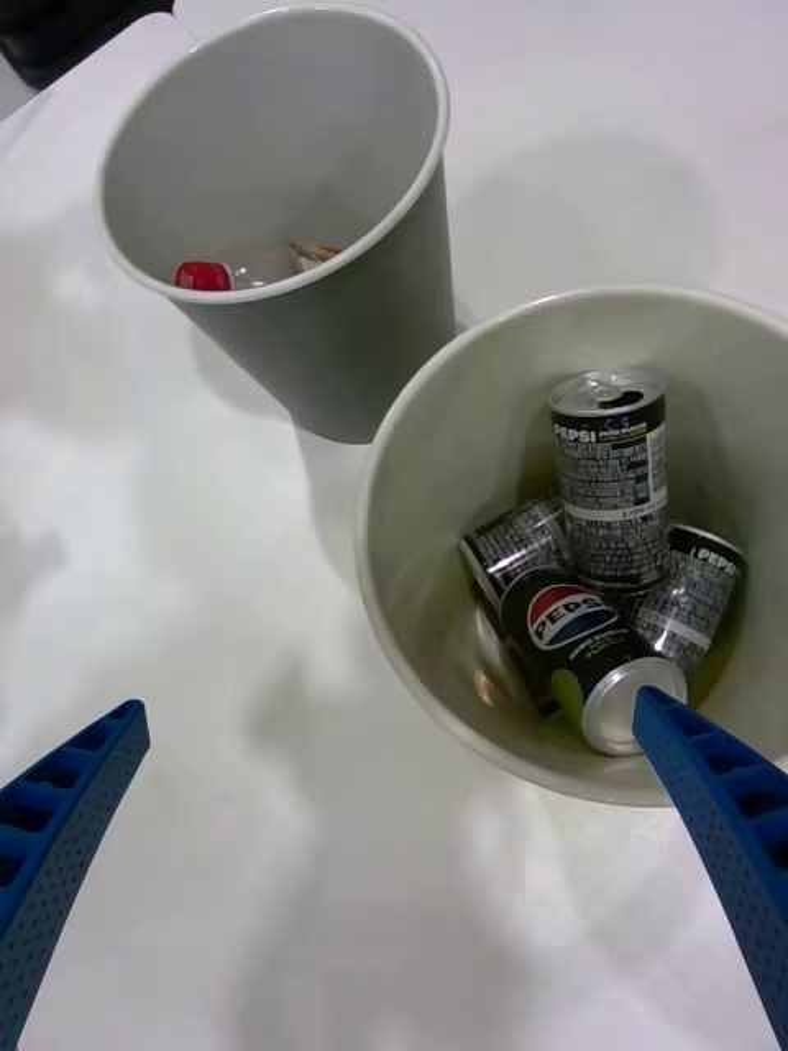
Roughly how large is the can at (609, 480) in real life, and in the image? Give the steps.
Actual size ≈ 11.3 cm
Edges: (606, 372), (613, 591)
Size in the image = √((613 - 606)² + (591 - 372)²) = 219 px
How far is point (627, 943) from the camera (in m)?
0.391
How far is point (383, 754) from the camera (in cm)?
45.6
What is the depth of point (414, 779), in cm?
44.6
